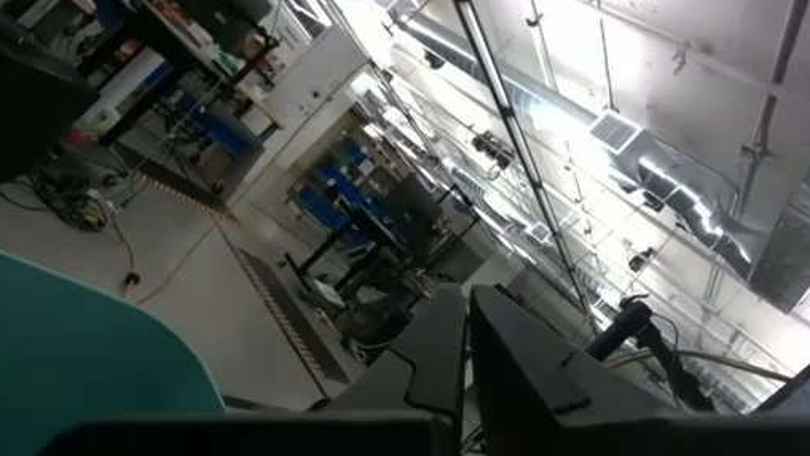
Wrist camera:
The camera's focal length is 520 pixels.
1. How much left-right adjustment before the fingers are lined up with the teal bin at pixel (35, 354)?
Left 0.220 m.
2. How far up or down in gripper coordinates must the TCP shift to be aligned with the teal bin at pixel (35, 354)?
Down 0.111 m.
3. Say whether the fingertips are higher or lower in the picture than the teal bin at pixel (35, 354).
Higher.
